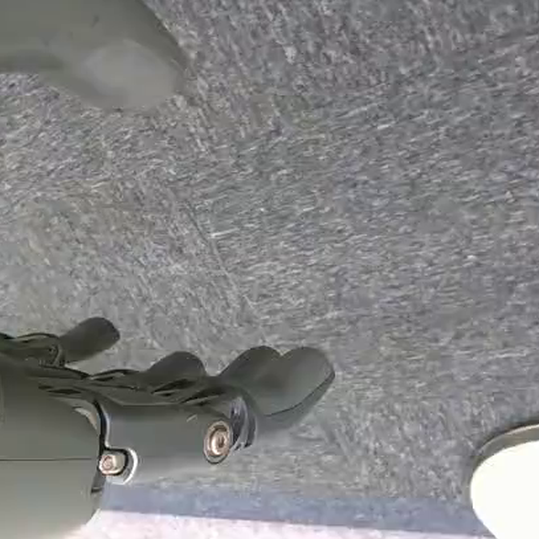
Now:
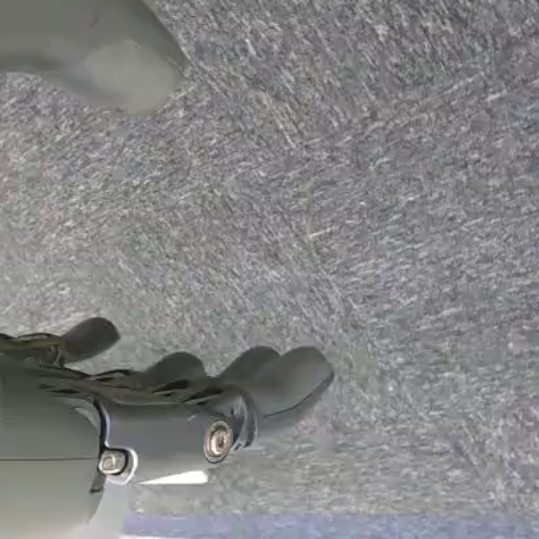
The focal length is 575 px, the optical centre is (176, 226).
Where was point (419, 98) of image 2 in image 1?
[318, 119]
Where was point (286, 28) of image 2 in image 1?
[204, 38]
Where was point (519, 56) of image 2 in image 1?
[407, 93]
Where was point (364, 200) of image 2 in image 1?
[264, 207]
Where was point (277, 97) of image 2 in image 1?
[191, 101]
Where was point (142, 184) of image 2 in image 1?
[56, 169]
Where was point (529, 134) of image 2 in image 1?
[410, 163]
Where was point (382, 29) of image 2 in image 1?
[290, 52]
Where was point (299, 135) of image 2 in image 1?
[209, 140]
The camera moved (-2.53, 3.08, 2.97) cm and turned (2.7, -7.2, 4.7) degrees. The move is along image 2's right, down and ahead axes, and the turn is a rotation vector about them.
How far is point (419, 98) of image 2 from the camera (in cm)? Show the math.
Same point in image 1: (318, 119)
Lens distortion: small
With the camera's turn undone = (318, 119) rotated by (-2.7, 7.2, -4.7) degrees = (387, 129)
Disparity in x = 387 − 419 = -32 px
Pixels from centre = 387 − 176 = 211 px
Depth = (focal length × move right − pixels from centre × move ahead) / disparity = (575 × (-2.53) − 211 × 2.97) / (-32) = (-1454.75 − 626.67) / (-32) = -2081.42 / (-32) = 65.0 cm
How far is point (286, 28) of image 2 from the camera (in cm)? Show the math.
Same point in image 1: (204, 38)
Lens distortion: small
With the camera's turn undone = (204, 38) rotated by (-2.7, 7.2, -4.7) degrees = (262, 61)
Disparity in y = 61 − 28 = 33 px
Pixels from centre = 61 − 226 = -165 px
Depth = (focal length × move down − pixels from centre × move ahead) / disparity = (575 × 3.08 − (-165) × 2.97) / 33 = (1771 − (-490.05)) / 33 = 2261.05 / 33 = 68.5 cm
